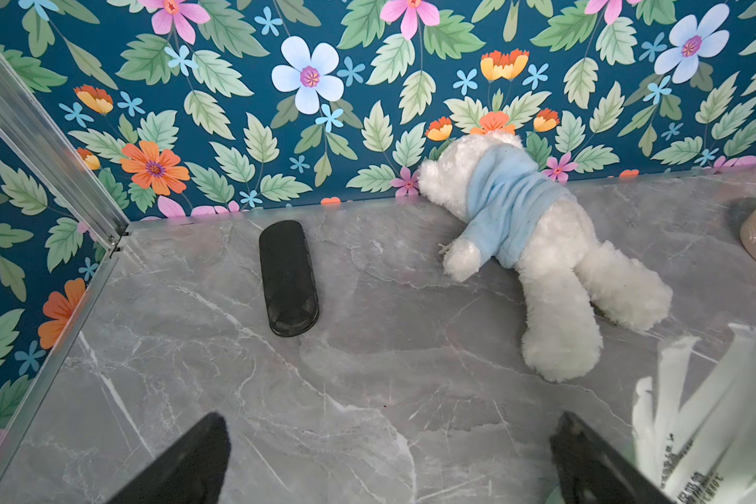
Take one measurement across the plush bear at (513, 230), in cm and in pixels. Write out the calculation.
Actual size ≈ 25.6 cm
Edge pixels: (443, 151), (598, 326)
Apparent size = √((598 - 443)² + (326 - 151)²) = 234 px
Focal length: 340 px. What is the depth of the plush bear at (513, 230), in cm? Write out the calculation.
Distance = focal length · actual size / apparent size = 340 · 25.6 / 234 = 37.2 cm
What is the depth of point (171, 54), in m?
0.398
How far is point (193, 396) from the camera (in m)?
0.360
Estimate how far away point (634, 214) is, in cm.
51.6
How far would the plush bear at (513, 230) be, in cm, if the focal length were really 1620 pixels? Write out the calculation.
Distance = focal length · actual size / apparent size = 1620 · 25.6 / 234 = 177.2 cm
